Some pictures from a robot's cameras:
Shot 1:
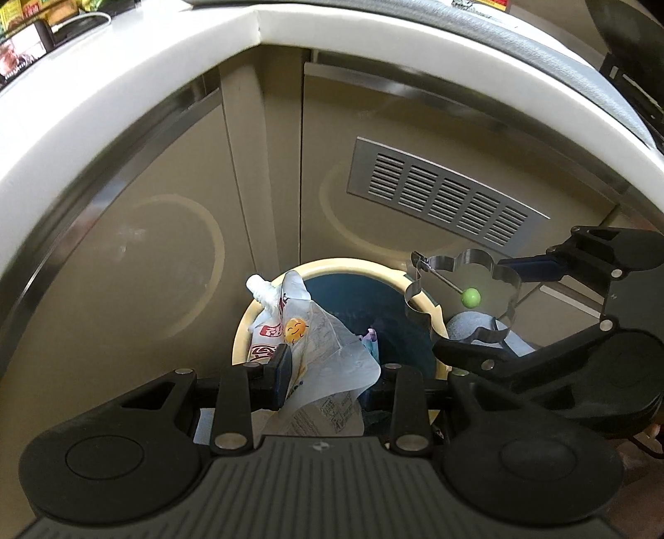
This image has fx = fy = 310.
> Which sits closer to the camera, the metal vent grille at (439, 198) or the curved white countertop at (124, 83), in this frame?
the curved white countertop
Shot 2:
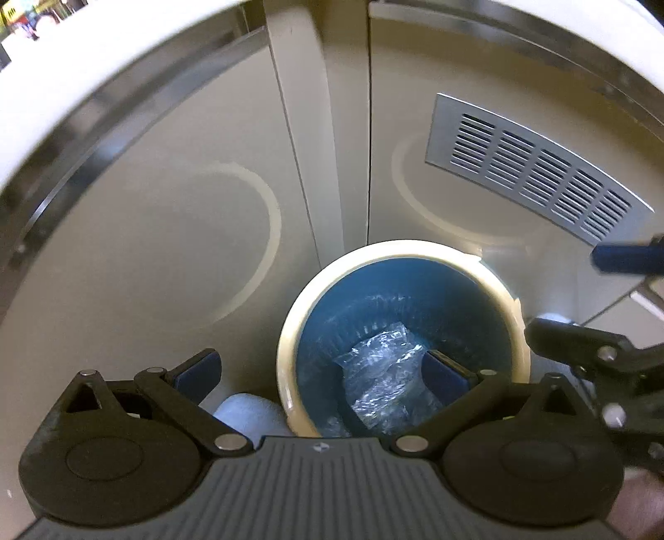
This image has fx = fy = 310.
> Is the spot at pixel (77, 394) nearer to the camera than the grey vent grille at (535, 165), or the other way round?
the spot at pixel (77, 394)
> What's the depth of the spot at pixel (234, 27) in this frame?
about 12.7 centimetres
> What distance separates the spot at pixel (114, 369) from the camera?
about 16.7 centimetres
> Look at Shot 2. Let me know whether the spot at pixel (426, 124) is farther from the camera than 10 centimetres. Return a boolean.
true
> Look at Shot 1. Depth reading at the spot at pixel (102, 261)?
about 16.9 centimetres
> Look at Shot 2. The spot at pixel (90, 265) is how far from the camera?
about 12.7 centimetres
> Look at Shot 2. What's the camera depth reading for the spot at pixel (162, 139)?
about 13.3 centimetres
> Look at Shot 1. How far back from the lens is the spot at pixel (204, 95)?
about 20.4 centimetres
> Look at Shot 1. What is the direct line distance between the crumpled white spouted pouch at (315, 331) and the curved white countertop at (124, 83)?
about 17.4 centimetres
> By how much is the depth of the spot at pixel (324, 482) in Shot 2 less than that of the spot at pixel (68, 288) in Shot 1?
9.5 centimetres
